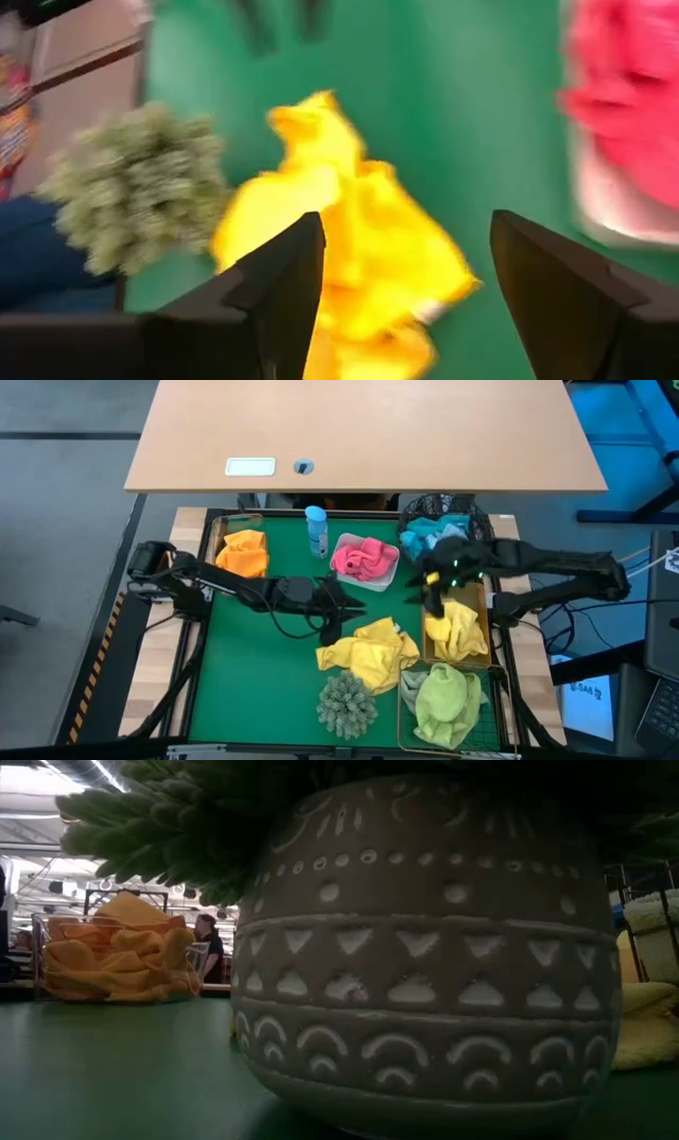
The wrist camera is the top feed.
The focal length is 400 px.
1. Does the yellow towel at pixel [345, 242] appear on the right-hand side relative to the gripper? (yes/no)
no
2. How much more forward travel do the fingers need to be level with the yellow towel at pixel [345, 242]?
Something like 18.4 centimeters.
